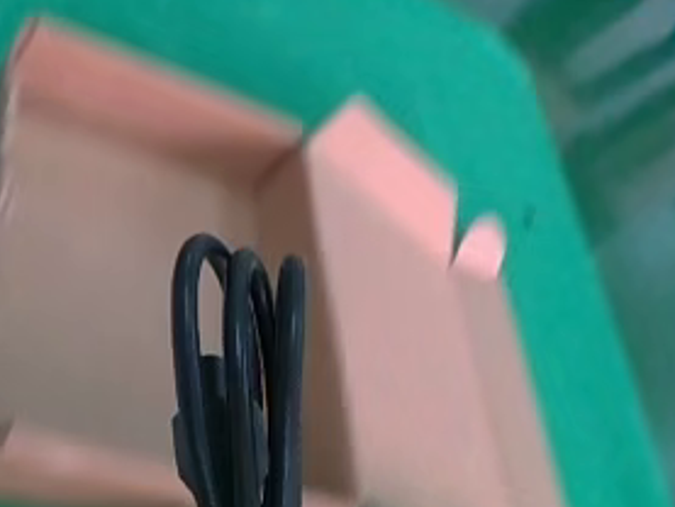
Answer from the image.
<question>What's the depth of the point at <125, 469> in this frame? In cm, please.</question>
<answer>~37.1cm</answer>
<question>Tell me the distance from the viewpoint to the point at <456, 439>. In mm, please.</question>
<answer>~581mm</answer>
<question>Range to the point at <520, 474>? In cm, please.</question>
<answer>~60.6cm</answer>
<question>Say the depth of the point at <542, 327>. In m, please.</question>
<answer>~0.725m</answer>
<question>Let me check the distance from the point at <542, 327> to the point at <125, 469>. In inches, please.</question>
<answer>~16.7in</answer>
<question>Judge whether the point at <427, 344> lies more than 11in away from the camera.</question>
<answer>yes</answer>
